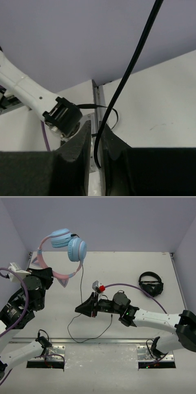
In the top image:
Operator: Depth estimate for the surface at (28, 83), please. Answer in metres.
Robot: 0.370 metres
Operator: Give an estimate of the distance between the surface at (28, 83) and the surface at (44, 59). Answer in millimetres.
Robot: 265 millimetres
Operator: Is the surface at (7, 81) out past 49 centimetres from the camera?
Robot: No
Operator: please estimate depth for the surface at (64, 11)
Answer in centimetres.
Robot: 50.2 centimetres
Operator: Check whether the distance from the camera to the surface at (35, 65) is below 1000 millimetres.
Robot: Yes
